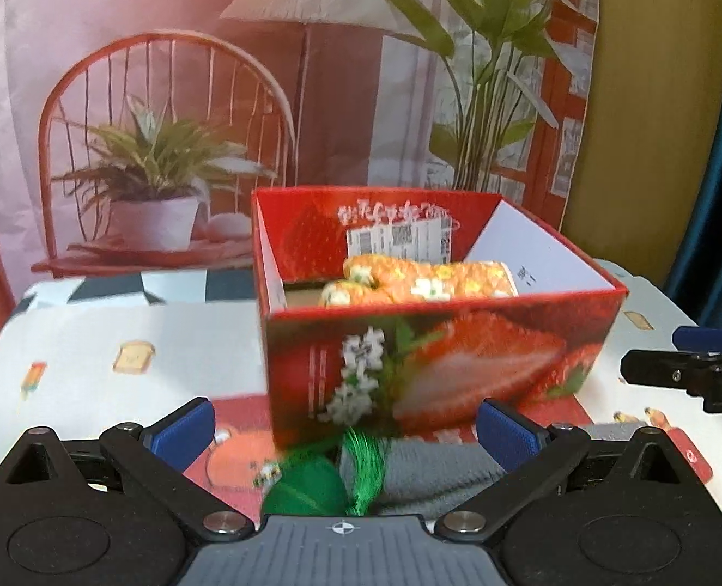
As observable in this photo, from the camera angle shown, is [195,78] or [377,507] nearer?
[377,507]

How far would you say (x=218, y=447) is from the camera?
0.934ft

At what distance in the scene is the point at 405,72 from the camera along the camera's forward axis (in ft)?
1.743

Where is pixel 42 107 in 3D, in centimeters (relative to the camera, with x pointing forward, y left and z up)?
(41.2, 46.4, 28.2)

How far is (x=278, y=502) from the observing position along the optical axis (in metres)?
0.193

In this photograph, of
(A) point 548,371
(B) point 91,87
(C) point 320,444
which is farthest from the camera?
(B) point 91,87

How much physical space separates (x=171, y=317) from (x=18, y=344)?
19.8 cm

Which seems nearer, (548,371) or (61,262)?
(548,371)

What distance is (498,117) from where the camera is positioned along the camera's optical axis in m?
0.592

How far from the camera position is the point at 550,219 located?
28.03 inches

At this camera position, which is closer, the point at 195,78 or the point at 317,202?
the point at 317,202

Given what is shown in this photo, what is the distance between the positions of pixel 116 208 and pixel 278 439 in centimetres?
47.3

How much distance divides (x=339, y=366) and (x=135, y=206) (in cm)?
47.7

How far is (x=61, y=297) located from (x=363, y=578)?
1.794ft

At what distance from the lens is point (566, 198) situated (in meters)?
0.696

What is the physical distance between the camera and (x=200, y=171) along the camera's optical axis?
0.543 m

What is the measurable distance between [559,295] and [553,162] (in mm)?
497

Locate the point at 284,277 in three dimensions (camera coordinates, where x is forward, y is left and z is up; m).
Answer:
(0.459, 0.087, 0.018)

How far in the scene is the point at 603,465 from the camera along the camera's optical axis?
3.14 inches

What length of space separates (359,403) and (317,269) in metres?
0.222

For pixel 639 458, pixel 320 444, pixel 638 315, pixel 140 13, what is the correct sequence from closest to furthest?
pixel 639 458 → pixel 320 444 → pixel 140 13 → pixel 638 315

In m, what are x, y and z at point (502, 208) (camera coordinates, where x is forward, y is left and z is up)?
(0.479, -0.177, 0.106)

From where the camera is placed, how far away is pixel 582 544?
0.048m
